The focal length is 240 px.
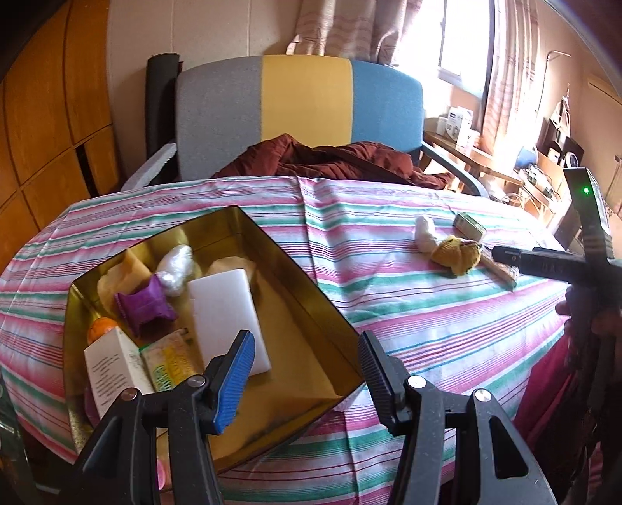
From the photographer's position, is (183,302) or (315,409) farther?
(183,302)

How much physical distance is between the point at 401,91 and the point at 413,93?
70 mm

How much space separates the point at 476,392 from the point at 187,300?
0.290 metres

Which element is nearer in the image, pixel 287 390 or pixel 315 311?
pixel 287 390

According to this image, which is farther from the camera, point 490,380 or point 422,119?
point 422,119

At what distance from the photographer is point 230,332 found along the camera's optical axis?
7.62 inches

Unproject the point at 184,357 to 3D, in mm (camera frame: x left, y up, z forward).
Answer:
(110, -79, 189)

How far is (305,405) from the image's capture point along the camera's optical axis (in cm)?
19.3

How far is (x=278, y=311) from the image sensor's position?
263mm

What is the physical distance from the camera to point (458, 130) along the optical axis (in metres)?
0.983

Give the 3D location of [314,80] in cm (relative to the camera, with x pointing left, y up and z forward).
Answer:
(-3.7, 78.5, 75.3)

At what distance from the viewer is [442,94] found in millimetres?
1002

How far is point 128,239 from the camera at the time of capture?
1.133 feet

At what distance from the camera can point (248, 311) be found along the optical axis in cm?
20.8

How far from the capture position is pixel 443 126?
3.626ft

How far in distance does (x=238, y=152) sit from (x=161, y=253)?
77.3 cm

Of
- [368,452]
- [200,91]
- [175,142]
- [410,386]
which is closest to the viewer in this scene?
[410,386]

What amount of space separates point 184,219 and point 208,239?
10.7 cm

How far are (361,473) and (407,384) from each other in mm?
152

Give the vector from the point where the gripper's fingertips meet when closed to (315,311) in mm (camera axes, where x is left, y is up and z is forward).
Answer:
(-10, -6, 110)

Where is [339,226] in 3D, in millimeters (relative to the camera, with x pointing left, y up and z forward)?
(-56, 73, 380)

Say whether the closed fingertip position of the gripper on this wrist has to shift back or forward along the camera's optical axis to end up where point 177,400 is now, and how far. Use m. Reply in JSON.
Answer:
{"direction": "back", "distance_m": 0.068}

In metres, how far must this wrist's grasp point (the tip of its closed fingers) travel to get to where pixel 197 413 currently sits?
0.078

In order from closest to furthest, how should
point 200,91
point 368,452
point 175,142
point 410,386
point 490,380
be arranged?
1. point 410,386
2. point 368,452
3. point 490,380
4. point 200,91
5. point 175,142

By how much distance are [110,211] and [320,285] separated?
1.715ft

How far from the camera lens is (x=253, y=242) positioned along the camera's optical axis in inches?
12.27

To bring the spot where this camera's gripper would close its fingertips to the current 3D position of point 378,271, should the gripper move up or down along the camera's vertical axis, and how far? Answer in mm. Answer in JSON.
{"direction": "up", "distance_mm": 35}
